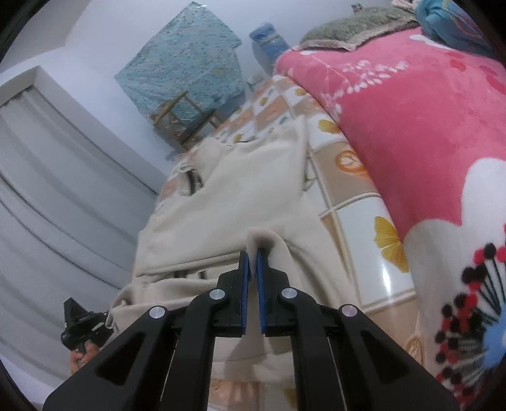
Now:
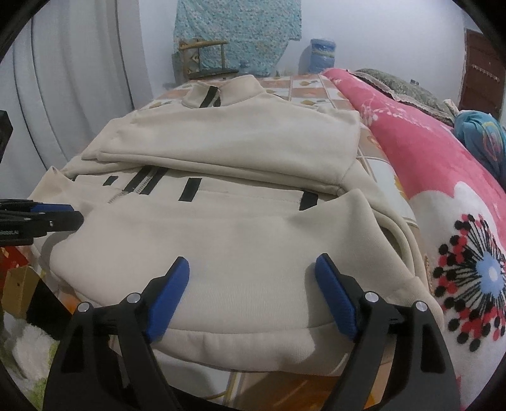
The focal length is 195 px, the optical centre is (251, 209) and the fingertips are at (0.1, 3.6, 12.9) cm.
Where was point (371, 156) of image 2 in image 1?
[343, 202]
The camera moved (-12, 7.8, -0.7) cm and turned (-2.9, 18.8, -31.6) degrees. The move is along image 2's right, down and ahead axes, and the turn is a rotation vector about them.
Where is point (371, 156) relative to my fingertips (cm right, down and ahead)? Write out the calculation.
Match in image 1: (343, 202)
Lens distortion: too large to triangulate
Estimated depth ≈ 19.5 cm
Right of the camera ≈ 14.3 cm
Down from the camera ≈ -6.2 cm
Offset = (right, down, depth) - fingertips = (14.3, -6.2, 19.5) - (0.1, 3.6, 12.9) = (14.2, -9.8, 6.6) cm
Would the fingertips close on that exact spot? no
